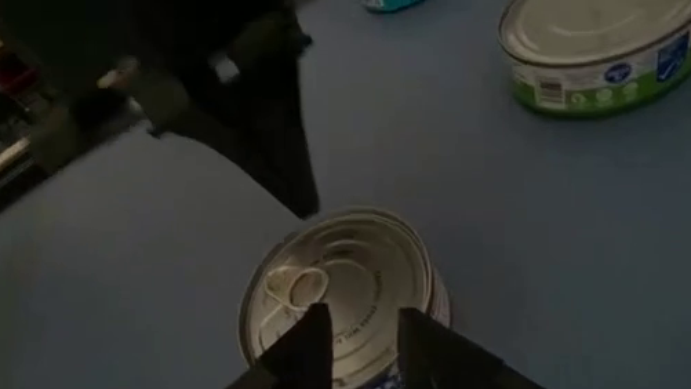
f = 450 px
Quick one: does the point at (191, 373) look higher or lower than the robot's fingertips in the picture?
In the picture, the point at (191, 373) appears lower than the robot's fingertips.

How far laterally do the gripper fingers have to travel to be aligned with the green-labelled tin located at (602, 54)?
Looks like 4.0 inches right.

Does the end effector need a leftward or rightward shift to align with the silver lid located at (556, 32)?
My answer: right.

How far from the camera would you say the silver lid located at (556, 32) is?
8.0 inches from the camera.

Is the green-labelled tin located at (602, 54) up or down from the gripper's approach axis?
Move up.

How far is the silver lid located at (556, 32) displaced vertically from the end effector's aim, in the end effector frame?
It's 3.2 inches up.

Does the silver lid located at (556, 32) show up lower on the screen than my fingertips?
No.

